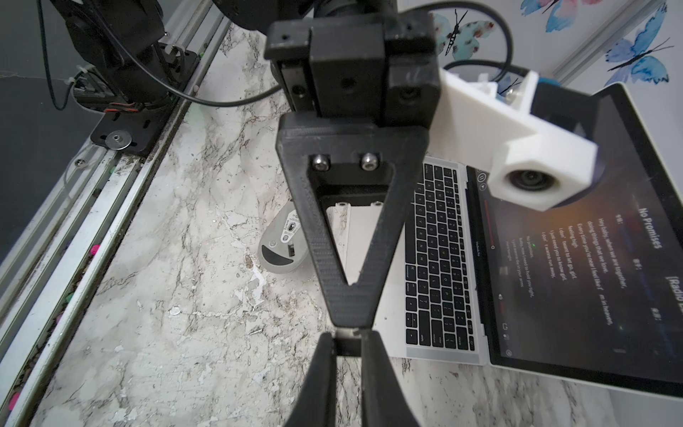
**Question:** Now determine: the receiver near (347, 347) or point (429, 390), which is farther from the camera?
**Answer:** The farther one is point (429, 390).

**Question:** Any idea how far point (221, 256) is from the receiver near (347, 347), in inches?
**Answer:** 10.8 in

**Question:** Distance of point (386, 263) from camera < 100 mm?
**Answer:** Yes

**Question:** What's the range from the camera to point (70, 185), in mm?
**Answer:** About 302 mm from the camera.

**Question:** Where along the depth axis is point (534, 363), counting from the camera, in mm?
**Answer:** The camera is 279 mm from point (534, 363).

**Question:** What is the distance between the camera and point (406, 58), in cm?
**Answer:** Its depth is about 8.4 cm.

